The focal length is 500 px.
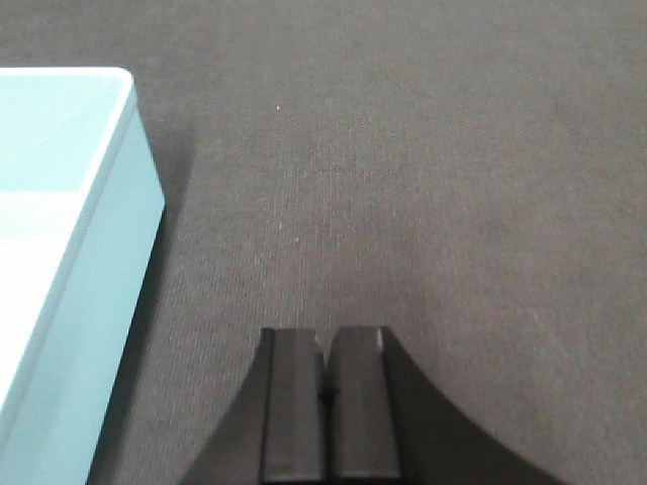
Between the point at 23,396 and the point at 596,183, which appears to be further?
the point at 596,183

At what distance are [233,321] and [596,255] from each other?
0.236 meters

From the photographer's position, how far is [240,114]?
16.44 inches

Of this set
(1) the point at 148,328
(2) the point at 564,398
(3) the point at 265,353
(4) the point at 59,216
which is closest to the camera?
(3) the point at 265,353

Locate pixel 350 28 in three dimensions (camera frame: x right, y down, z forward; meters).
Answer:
(0.026, -0.192, 0.480)

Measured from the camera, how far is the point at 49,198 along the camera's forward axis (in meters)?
0.362

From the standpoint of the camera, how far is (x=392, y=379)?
93 mm

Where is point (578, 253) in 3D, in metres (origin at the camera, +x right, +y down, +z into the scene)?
(0.166, 0.016, 0.327)

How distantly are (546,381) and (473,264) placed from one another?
0.265ft

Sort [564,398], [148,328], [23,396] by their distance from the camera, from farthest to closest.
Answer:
[148,328]
[564,398]
[23,396]

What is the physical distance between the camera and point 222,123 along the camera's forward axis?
41.2 centimetres

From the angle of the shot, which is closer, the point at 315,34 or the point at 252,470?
the point at 252,470

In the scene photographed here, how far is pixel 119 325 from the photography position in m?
0.285

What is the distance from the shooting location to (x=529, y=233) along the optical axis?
33.7 centimetres

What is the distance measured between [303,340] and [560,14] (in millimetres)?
493

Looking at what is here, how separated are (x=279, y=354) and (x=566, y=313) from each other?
0.257m

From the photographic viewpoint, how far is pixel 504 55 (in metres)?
0.447

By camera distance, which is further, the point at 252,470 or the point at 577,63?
the point at 577,63

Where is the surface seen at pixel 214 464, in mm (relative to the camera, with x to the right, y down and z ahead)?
(-16, 34, 73)

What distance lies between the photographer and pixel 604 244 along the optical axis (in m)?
0.330

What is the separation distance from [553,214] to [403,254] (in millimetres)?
109

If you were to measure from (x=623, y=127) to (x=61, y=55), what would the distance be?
0.494 metres

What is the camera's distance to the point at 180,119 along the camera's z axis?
1.372 ft
